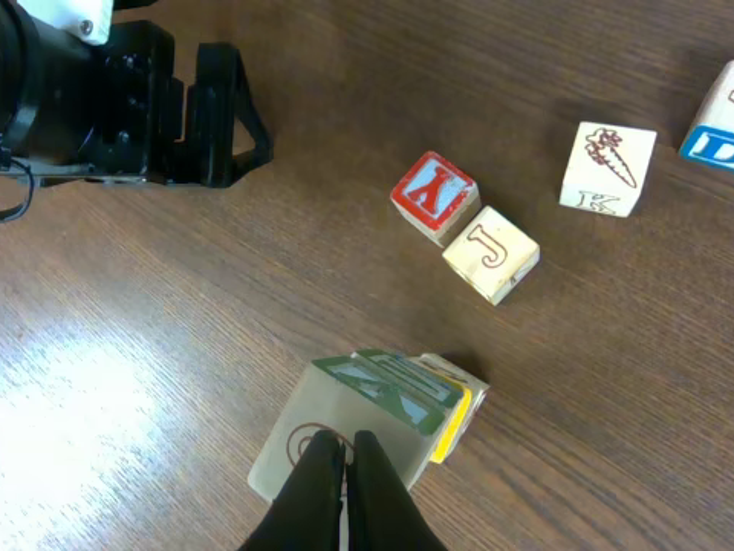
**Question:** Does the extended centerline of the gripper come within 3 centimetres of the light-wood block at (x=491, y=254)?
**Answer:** No

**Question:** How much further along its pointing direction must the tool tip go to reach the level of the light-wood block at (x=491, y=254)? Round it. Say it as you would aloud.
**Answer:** Thirteen centimetres

